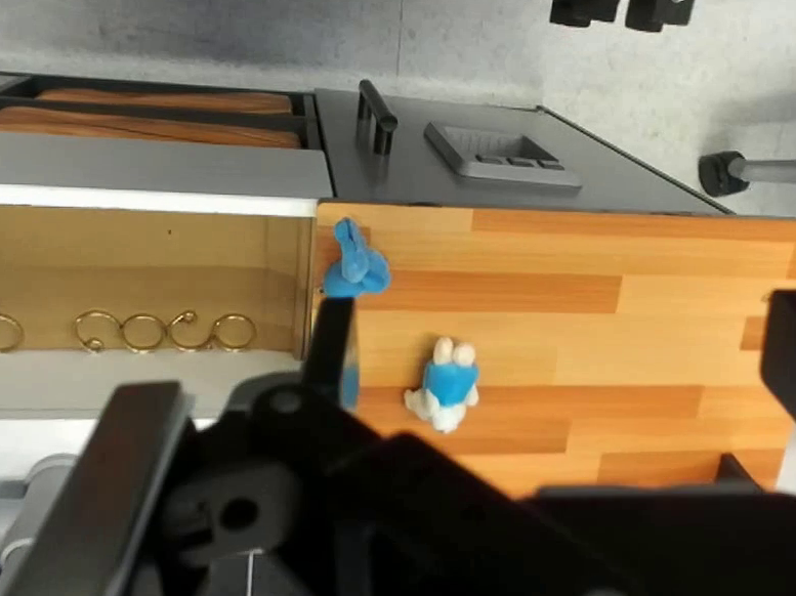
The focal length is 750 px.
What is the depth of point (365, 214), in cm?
51.8
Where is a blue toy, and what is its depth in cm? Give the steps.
Position in the image: (357, 277)
Endpoints: (357, 224), (357, 296)
Apparent size = 296 - 224 = 72 px
True size ≈ 4.9 cm
Distance = focal length × true size / apparent size = 750 × 4.9 / 72 = 51.0 cm
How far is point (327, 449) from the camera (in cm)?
9.9
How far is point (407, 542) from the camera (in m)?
0.081
